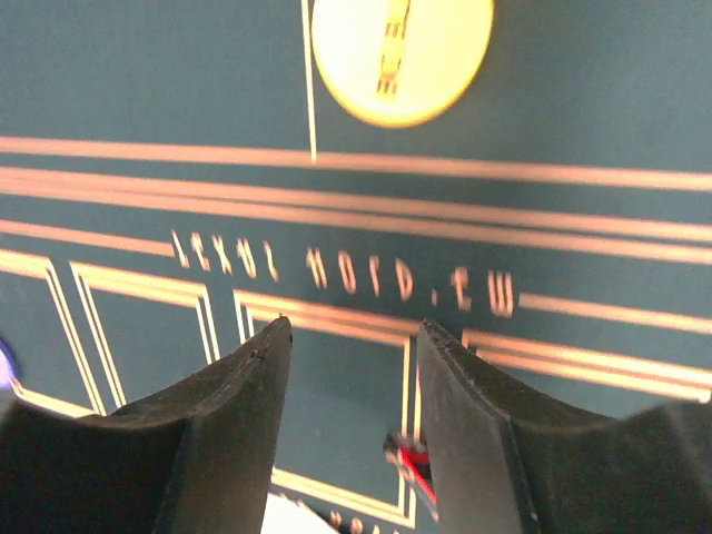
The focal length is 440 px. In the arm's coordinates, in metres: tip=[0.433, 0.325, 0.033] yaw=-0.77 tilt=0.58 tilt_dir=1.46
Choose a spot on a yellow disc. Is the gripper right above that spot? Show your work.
Yellow disc: pixel (396, 60)
Going straight down, the gripper lands at: (363, 314)
Error right in the image ≈ 0.010 m
Error up in the image ≈ 0.083 m
Image right, in the arm's axes = (cos(yaw), sin(yaw)) = (cos(-0.77), sin(-0.77)) = (0.718, -0.696)
Image up, in the arm's axes = (-sin(yaw), cos(yaw)) = (0.696, 0.718)
Move = error right × image right + error up × image up = 0.010 × (0.718, -0.696) + 0.083 × (0.696, 0.718) = (0.065, 0.053) m
New position = tip + move = (0.433, 0.325) + (0.065, 0.053) = (0.498, 0.378) m
Length of the move = √(0.065² + 0.053²) = 0.084 m
Lined up (within 0.02 m)? 0.084 ≥ 0.02, so no
